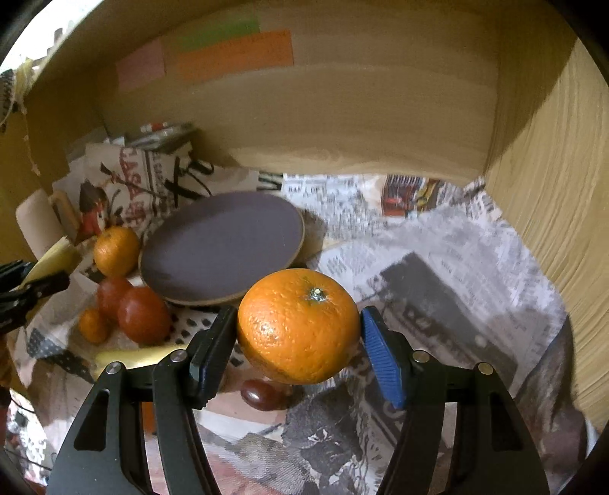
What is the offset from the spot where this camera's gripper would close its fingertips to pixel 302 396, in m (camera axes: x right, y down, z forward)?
(0.001, 0.059, 0.005)

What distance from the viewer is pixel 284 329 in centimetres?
9.0

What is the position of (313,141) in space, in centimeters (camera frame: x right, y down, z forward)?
(2.3, -17.4, 33.9)

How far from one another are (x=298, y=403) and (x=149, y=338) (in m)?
0.127

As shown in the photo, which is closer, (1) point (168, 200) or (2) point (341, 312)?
(2) point (341, 312)

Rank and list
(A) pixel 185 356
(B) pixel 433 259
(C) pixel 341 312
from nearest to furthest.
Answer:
(A) pixel 185 356
(C) pixel 341 312
(B) pixel 433 259

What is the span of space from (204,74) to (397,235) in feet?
1.286

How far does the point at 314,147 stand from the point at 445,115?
217 mm

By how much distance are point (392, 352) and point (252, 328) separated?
0.187 ft

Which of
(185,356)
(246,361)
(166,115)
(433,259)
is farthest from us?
(166,115)

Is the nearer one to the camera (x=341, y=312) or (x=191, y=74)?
(x=341, y=312)

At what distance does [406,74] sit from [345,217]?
0.236 meters

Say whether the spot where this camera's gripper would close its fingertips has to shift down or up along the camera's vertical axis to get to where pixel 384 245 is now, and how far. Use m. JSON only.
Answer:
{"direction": "up", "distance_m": 0.044}

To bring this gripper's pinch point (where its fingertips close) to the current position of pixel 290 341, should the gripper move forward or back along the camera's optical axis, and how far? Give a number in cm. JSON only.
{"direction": "back", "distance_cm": 4.1}

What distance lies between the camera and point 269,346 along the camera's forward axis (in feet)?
0.292

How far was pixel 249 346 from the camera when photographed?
0.308 feet

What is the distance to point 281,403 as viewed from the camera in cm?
12.5

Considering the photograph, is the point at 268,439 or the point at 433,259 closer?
the point at 268,439

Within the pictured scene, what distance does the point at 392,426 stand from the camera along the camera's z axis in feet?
0.346

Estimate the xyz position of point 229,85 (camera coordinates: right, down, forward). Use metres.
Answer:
(-0.111, -0.268, 0.296)

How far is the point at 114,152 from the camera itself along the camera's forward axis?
0.264 meters

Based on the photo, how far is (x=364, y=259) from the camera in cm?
23.6

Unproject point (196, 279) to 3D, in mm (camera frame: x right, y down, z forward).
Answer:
(-103, 28, 219)

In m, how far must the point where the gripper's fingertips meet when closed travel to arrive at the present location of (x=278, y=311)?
0.038

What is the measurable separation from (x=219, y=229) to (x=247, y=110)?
0.670 ft

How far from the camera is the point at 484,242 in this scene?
0.822 ft

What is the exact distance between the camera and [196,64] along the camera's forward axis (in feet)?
0.892
